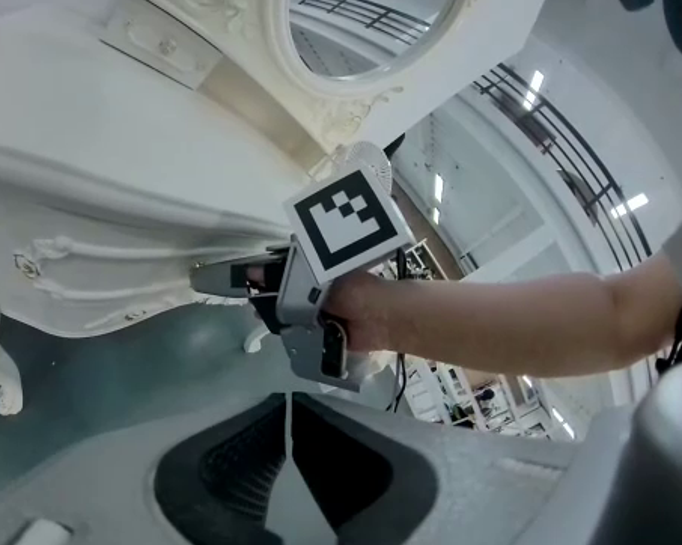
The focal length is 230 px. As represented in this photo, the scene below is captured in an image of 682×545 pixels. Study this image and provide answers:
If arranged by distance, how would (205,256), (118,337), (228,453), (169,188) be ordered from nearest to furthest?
(228,453)
(169,188)
(205,256)
(118,337)

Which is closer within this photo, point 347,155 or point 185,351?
point 347,155

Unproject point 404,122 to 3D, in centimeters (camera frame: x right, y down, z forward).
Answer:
(28.2, -62.1, 87.3)

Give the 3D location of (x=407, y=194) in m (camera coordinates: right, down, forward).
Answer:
(1.439, -1.647, 4.810)

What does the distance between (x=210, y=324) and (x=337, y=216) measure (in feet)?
3.301

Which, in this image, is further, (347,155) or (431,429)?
(347,155)

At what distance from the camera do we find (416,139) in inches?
154.63

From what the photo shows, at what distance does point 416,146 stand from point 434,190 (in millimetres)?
896

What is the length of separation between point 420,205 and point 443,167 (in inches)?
37.47

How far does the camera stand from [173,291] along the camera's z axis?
0.221 m

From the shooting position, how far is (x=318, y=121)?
609 mm

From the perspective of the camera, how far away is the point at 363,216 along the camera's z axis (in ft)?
0.467

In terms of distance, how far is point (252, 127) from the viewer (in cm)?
44.5

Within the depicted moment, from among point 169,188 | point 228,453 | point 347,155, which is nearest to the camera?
point 228,453

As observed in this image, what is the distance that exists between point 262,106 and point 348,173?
1.433 ft

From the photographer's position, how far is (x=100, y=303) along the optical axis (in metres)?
0.141

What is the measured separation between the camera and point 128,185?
9.0 centimetres

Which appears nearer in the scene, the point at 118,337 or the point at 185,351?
the point at 118,337

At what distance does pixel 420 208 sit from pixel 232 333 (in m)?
4.605

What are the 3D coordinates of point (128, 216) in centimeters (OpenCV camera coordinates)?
(-12.5, -3.7, 9.9)

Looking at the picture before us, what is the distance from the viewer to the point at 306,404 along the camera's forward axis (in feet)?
0.289

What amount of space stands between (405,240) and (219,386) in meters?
0.955

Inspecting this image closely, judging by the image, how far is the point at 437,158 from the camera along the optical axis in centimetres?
388.9
